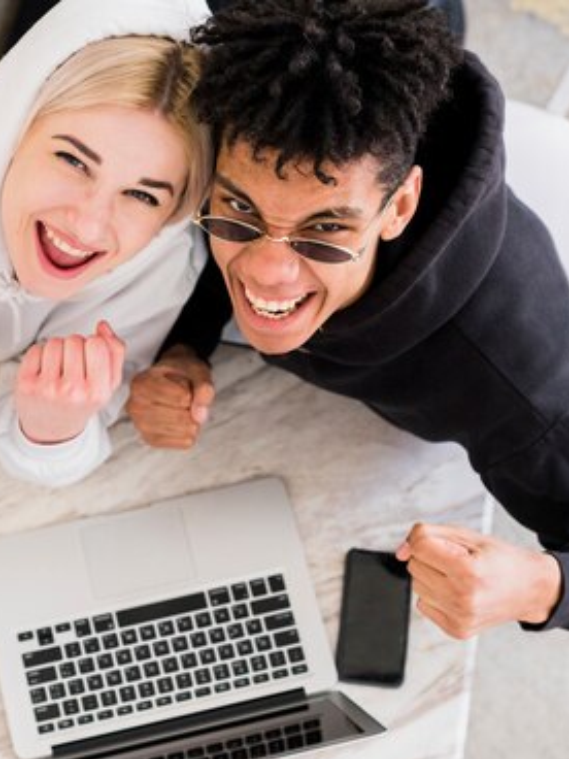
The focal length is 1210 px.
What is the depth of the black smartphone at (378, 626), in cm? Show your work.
Edge pixels: (383, 551), (369, 686)
Actual size across the view: about 15.8 cm
Apparent size = sqrt((383 - 369)^2 + (686 - 551)^2) = 136 px
Depth = focal length * actual size / apparent size = 1210 * 15.8 / 136 = 140.6 cm
